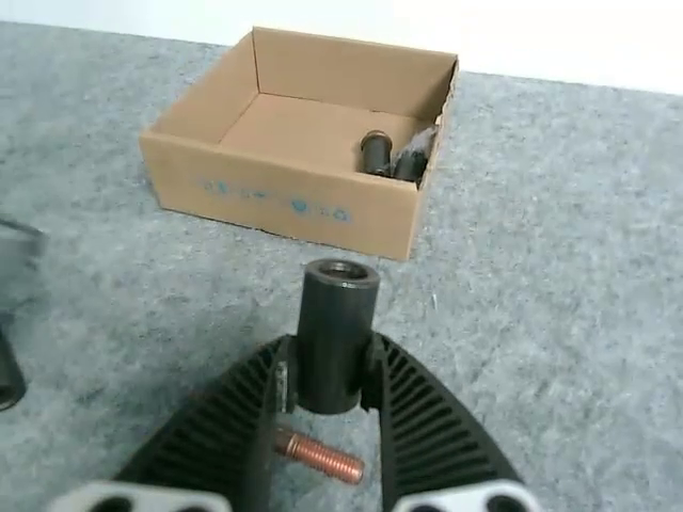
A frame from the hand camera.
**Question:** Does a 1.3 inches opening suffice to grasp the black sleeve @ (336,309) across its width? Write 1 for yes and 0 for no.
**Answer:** 1

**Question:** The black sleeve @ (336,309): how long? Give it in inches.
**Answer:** It's 1.6 inches long.

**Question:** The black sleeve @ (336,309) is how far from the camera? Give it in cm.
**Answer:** Approximately 11.9 centimeters.

